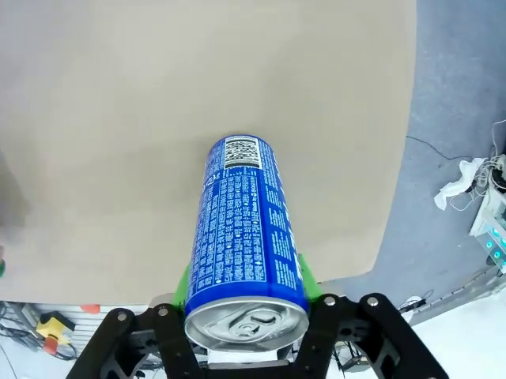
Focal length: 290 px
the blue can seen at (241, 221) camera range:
15 centimetres
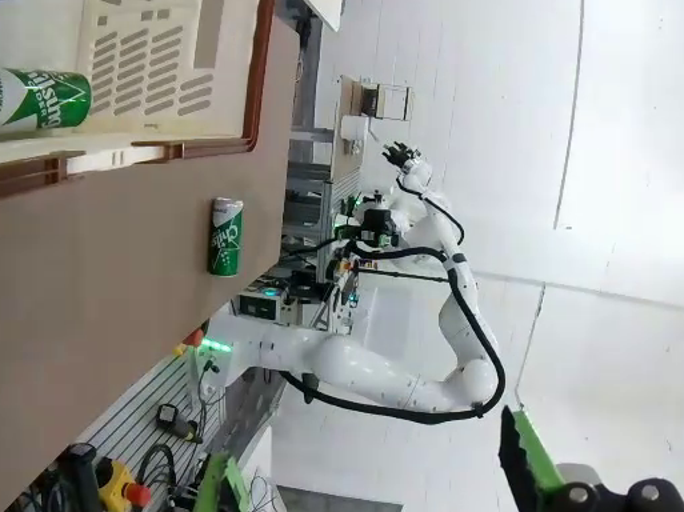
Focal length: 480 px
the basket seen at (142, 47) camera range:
37 centimetres
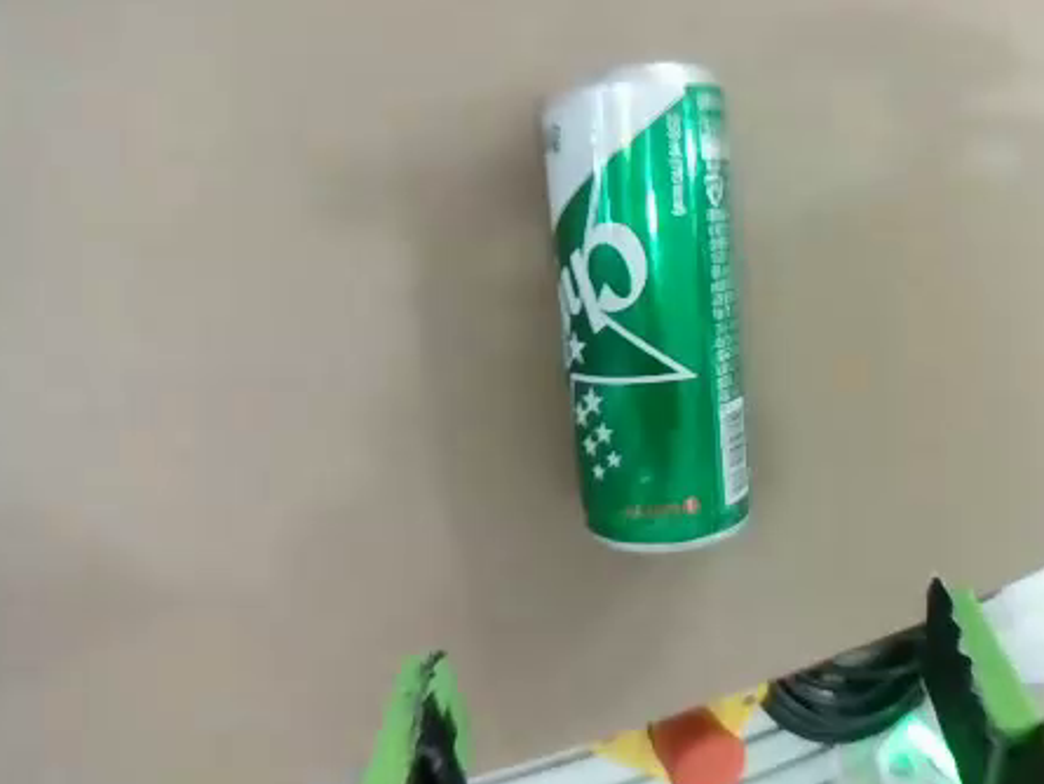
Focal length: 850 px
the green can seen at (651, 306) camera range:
22 centimetres
